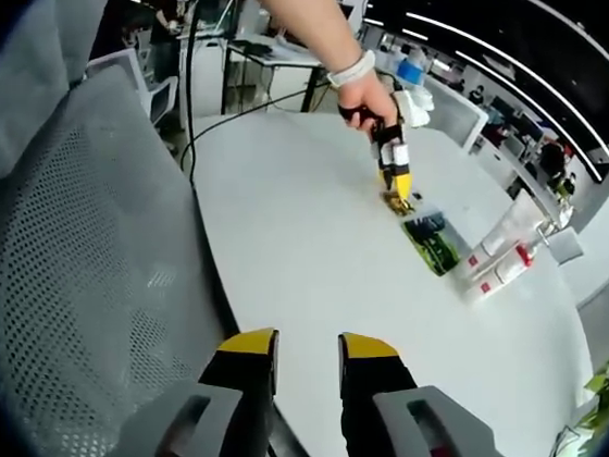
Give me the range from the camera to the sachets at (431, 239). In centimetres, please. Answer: 36
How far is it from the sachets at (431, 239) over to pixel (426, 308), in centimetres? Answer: 14
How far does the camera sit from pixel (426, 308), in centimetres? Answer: 27
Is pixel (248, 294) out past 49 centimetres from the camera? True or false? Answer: False
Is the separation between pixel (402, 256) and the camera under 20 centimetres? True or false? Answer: False
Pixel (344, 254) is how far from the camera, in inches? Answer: 12
